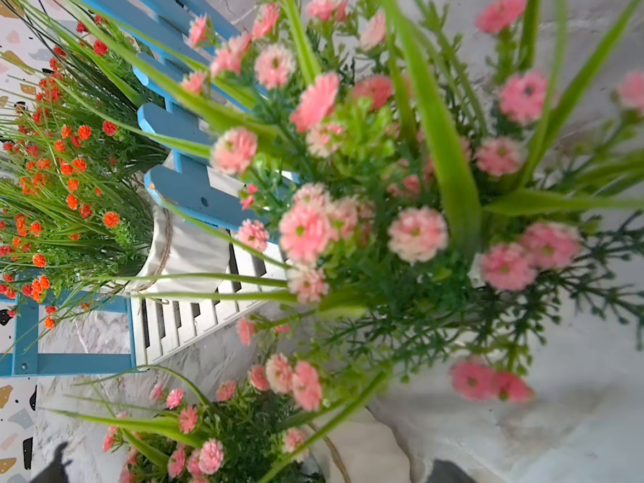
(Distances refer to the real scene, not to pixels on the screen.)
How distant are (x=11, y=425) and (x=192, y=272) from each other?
2.217 feet

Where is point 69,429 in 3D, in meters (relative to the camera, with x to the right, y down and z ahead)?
(-0.401, 0.279, 0.504)

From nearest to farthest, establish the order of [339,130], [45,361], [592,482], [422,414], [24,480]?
1. [339,130]
2. [592,482]
3. [422,414]
4. [45,361]
5. [24,480]

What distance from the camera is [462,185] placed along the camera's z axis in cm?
9.5

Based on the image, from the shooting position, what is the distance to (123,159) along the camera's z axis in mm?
272

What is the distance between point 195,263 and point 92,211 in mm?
99

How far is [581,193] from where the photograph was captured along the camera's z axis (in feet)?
0.356

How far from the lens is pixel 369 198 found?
95 millimetres

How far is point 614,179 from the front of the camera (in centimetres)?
11.4

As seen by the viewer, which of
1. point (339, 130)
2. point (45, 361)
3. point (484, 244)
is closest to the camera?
point (339, 130)

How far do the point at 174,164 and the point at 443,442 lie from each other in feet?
0.727

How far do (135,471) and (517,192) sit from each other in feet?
0.567

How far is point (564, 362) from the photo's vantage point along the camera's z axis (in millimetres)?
214

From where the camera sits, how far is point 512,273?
0.092 m

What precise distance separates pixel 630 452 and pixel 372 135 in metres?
0.204

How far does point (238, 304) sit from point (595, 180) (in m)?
0.278

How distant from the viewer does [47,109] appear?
250 millimetres

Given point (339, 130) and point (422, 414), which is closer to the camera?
point (339, 130)

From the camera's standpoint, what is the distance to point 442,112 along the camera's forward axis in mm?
85

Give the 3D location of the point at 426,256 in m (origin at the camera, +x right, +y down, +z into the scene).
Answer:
(0.021, 0.003, 0.082)

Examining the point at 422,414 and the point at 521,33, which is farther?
the point at 422,414

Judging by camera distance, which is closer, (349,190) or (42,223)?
(349,190)

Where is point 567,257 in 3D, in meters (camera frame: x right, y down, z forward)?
(0.051, 0.004, 0.091)
